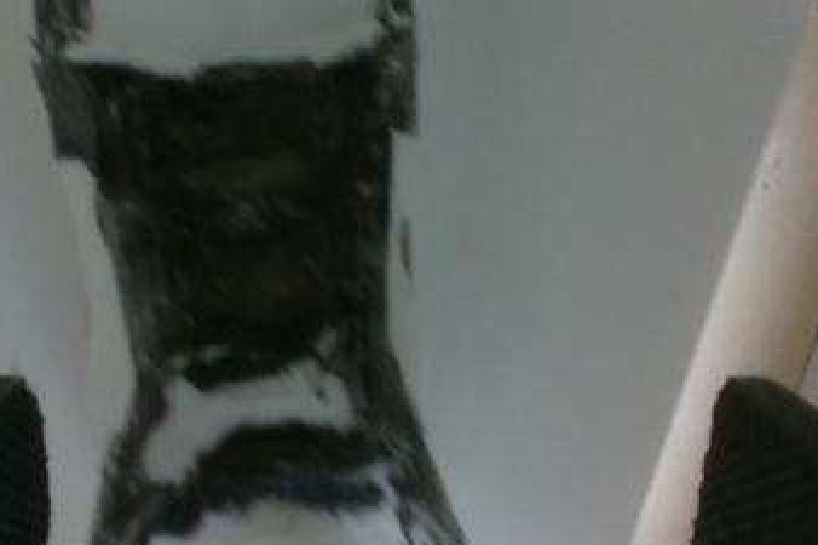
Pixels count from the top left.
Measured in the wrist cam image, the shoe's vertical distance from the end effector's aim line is 2.4 cm up.
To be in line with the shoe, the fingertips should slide 1.6 cm left.
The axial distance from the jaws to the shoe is 2.0 cm.
